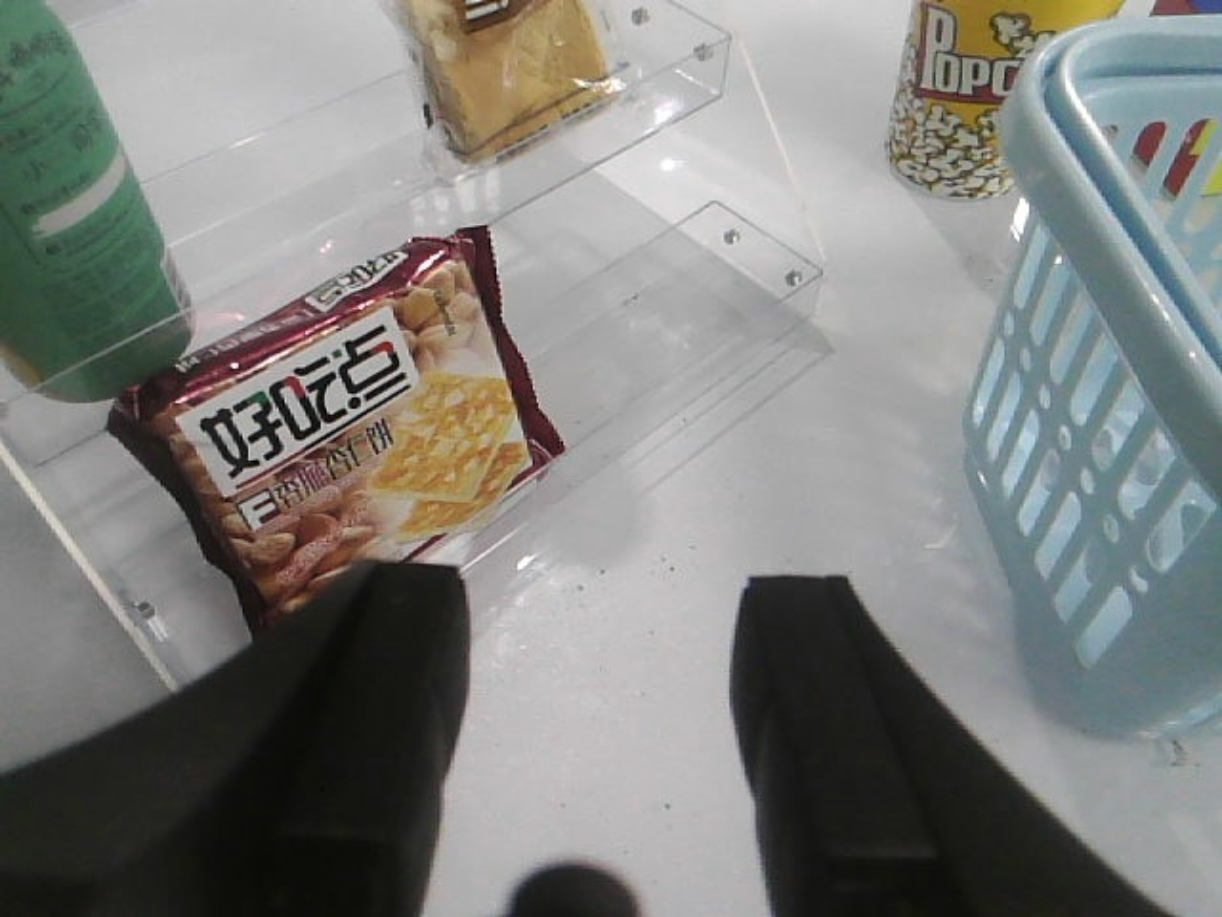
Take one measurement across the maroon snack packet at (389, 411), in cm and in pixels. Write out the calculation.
Real span ≈ 13.4 cm
Edges: (189, 519), (512, 346)
Apparent span = sqrt((512 - 189)^2 + (519 - 346)^2) = 366 px
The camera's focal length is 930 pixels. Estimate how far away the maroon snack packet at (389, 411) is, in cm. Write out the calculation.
Distance from the camera = focal length * real span / apparent span = 930 * 13.4 / 366 = 34.0 cm
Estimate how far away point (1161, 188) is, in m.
0.375
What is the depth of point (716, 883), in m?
0.329
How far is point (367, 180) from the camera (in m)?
0.561
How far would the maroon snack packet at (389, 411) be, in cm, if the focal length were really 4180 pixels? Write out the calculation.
Distance from the camera = focal length * real span / apparent span = 4180 * 13.4 / 366 = 153.0 cm
